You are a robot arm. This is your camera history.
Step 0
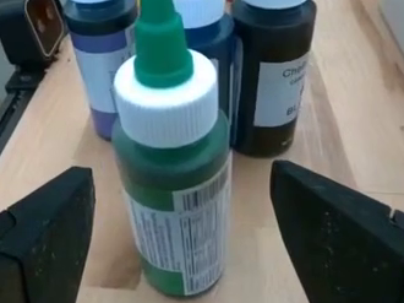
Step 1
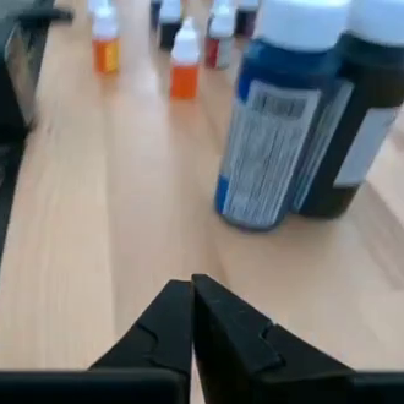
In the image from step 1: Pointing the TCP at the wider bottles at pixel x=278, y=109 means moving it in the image up.
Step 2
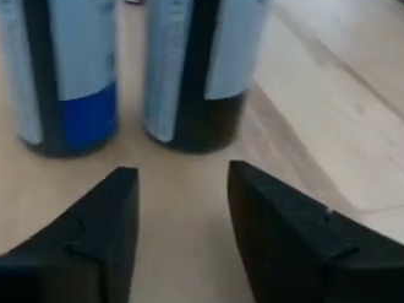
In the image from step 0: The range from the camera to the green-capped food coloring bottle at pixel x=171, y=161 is 0.106m.
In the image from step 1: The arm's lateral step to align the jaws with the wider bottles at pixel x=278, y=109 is 0.036m right.
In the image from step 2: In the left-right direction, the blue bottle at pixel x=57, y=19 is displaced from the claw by 0.033m left.
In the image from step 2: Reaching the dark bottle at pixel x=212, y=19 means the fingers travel 0.006m right, 0.041m up and 0.003m forward.
